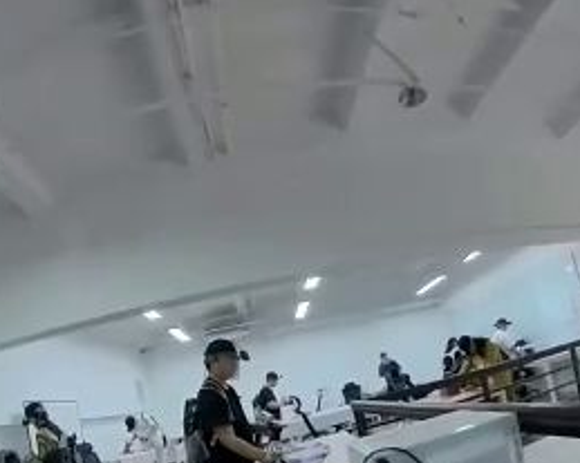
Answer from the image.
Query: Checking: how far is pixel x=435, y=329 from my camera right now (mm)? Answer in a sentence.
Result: Relative to the camera, pixel x=435, y=329 sits at a depth of 5425 mm.
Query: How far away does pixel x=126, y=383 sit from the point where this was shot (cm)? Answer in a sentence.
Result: Relative to the camera, pixel x=126, y=383 sits at a depth of 509 cm.
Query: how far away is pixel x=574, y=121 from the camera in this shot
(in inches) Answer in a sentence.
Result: The range from the camera to pixel x=574, y=121 is 138 in.
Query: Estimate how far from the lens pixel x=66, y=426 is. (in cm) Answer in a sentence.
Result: Looking through the camera, pixel x=66, y=426 is about 339 cm away.
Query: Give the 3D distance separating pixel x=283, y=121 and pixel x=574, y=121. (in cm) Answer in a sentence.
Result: From pixel x=283, y=121 to pixel x=574, y=121 it is 347 cm.
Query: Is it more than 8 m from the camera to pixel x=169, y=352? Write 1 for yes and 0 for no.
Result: 0
